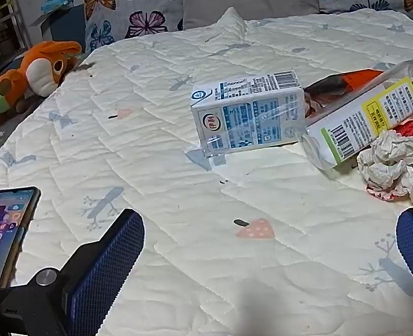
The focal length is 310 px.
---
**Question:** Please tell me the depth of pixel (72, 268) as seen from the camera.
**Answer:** around 3.2 inches

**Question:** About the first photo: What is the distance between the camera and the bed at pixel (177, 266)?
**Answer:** around 9.4 inches

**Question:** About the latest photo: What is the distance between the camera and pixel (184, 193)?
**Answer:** around 11.6 inches

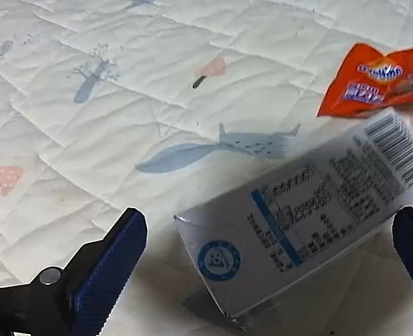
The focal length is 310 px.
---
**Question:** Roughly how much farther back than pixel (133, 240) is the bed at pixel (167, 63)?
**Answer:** around 5.0 inches

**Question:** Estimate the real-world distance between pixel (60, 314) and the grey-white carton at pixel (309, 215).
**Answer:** around 3.4 inches

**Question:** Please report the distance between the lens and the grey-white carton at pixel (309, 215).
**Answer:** around 4.2 inches

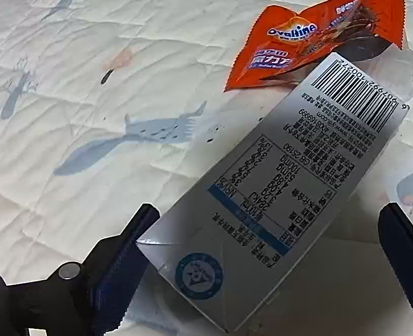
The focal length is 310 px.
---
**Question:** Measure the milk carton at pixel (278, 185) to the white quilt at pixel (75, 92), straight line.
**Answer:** around 6.9 inches

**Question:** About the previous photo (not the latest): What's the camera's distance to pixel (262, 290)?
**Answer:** around 3.9 inches

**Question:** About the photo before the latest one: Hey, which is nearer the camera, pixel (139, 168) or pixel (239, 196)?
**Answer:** pixel (239, 196)

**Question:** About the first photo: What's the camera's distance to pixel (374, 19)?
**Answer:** around 21.1 inches

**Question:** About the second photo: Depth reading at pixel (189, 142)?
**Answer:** around 7.9 inches

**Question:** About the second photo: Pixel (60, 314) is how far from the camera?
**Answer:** around 2.6 inches

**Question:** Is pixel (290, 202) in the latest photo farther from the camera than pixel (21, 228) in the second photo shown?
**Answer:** no

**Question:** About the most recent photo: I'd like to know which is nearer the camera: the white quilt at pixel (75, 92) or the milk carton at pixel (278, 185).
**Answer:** the milk carton

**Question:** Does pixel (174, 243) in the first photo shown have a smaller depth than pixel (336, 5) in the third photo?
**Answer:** no

